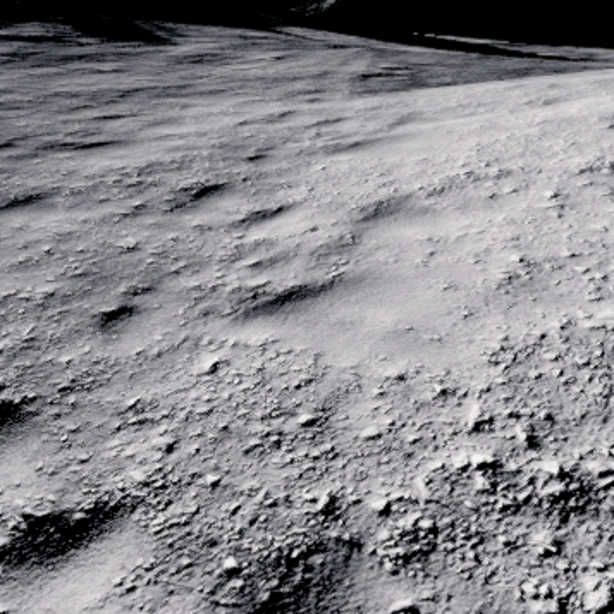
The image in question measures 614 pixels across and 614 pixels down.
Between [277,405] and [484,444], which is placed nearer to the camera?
[484,444]

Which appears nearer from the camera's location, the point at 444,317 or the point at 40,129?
the point at 444,317

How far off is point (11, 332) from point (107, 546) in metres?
2.21

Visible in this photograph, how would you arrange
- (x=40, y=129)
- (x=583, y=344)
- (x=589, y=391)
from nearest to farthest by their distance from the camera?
(x=589, y=391), (x=583, y=344), (x=40, y=129)

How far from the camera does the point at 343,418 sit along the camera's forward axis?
3050 millimetres

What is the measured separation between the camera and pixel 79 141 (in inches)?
339

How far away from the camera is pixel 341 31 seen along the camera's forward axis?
24.7m

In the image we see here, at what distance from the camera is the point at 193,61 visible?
610 inches

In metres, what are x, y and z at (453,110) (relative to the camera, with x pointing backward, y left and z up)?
(-9.35, -2.22, 3.05)

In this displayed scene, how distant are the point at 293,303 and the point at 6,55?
49.7 ft

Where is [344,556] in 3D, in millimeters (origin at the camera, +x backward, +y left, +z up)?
(-2320, -153, -1065)

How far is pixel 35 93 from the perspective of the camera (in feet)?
37.5

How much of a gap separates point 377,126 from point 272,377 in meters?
6.38

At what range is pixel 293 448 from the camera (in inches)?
114

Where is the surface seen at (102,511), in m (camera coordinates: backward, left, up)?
(-2.57, 1.02, -1.03)

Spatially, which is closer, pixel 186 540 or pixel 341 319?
pixel 186 540

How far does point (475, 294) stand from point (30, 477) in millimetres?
3081

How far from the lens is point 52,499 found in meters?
2.64

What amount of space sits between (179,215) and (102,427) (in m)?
3.25

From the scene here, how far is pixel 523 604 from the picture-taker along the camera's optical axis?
2.12 meters

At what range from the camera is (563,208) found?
16.6ft

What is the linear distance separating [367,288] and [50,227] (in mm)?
3472

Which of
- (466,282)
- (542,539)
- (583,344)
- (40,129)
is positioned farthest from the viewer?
(40,129)
